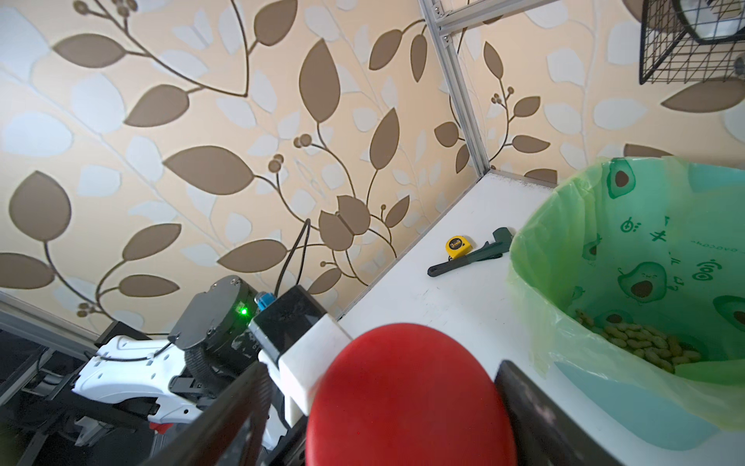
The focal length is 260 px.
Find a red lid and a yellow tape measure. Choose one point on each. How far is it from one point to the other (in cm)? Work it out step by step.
Red lid: at (407, 403), depth ≈ 8.1 cm
Yellow tape measure: at (459, 246), depth ≈ 68.2 cm
Difference in the image plane ≈ 20.2 cm
Depth difference = 68.2 - 8.1 = 60.1 cm
Total distance = sqrt(difference in the image plane^2 + depth difference^2) = sqrt(20.2^2 + 60.1^2) = 63.4 cm
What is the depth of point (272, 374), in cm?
13.9
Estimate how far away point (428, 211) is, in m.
0.865
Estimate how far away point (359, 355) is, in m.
0.094
